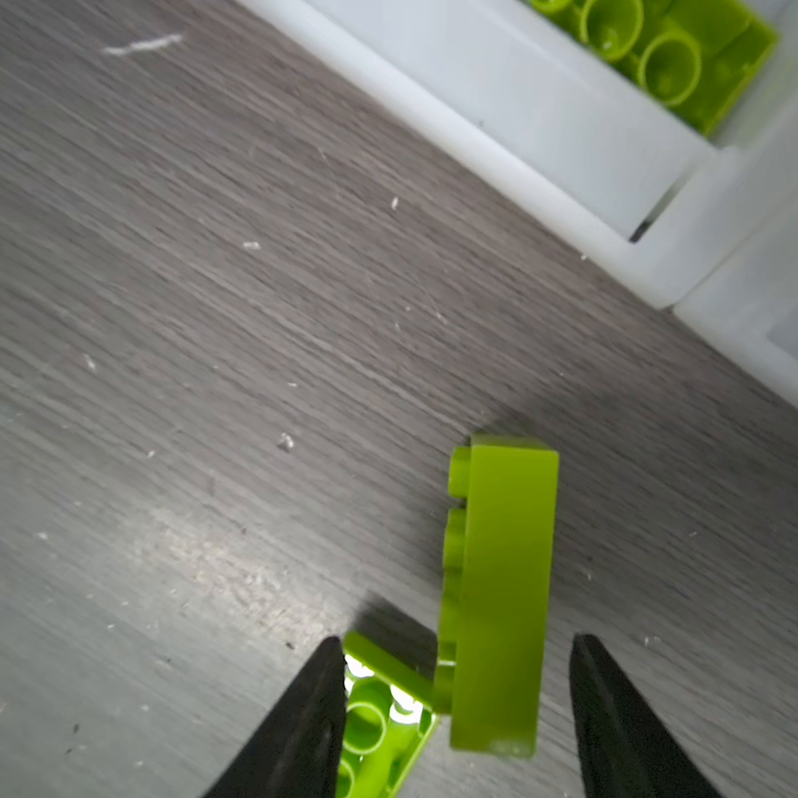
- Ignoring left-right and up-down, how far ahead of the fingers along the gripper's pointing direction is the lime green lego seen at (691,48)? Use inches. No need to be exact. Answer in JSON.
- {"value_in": 2}
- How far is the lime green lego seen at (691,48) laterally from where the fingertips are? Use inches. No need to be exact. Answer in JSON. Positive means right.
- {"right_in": 2}
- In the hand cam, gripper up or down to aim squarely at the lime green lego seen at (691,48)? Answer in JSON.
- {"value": "up"}
